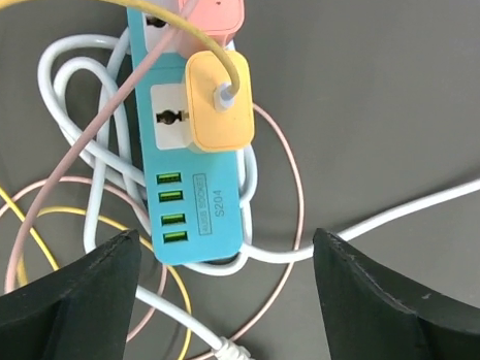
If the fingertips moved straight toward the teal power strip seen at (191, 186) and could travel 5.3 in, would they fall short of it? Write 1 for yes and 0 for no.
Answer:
0
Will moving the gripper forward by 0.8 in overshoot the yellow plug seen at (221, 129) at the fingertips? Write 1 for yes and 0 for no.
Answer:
0
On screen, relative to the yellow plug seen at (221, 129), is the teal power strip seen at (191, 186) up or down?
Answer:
Down.
